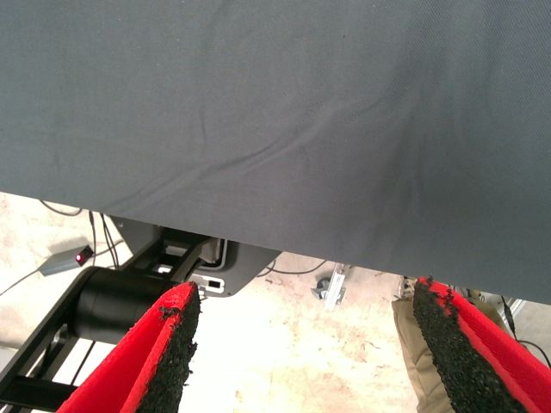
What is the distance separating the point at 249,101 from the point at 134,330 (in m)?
0.184

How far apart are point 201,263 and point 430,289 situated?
855 mm

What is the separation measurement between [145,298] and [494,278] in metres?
0.474

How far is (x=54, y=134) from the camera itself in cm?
24.8

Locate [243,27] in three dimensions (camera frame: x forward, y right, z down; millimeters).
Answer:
(206, -23, -110)

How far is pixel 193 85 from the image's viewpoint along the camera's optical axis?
224 millimetres

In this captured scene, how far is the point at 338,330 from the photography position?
4.342 feet

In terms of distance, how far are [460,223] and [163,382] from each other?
0.247 meters

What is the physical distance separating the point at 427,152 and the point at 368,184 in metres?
0.046

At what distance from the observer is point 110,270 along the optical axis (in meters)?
0.564

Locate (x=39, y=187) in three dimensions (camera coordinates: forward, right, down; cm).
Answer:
(26.9, -19.9, -1.2)

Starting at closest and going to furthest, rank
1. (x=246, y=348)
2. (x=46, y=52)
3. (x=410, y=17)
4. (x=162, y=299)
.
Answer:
1. (x=162, y=299)
2. (x=410, y=17)
3. (x=46, y=52)
4. (x=246, y=348)

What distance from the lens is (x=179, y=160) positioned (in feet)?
0.816

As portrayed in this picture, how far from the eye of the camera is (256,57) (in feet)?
0.699

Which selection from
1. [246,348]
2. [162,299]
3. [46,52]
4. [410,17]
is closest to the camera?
[162,299]

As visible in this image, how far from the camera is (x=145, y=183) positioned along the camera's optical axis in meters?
0.260

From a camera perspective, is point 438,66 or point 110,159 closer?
point 438,66

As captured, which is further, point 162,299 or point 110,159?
point 110,159

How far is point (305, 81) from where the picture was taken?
0.712 ft

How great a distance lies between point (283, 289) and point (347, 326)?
0.306 meters

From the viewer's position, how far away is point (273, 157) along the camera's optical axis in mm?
242

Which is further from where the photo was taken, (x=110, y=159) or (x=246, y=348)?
(x=246, y=348)

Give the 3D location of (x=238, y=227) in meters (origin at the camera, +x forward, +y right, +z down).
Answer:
(0.270, -0.034, 0.021)
